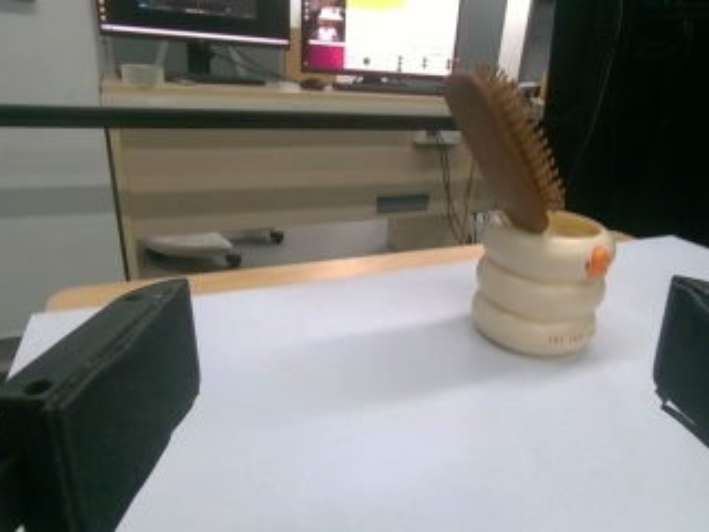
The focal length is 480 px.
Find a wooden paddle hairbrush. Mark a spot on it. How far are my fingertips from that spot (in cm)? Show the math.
Where the fingertips would meet: at (417, 293), depth ≈ 11.2 cm
Wooden paddle hairbrush: at (504, 138), depth ≈ 31.1 cm
Ahead = object depth - fingertip depth = 31.1 - 11.2 = 19.9 cm
Right of the fingertips ≈ 7.5 cm
Down from the fingertips ≈ -8.9 cm
Distance = √(ahead² + right² + down²) = √(19.9² + 7.5² + (-8.9)²) = 23.1 cm
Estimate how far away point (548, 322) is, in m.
0.366
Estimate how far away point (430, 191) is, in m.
1.738
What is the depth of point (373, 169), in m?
1.615
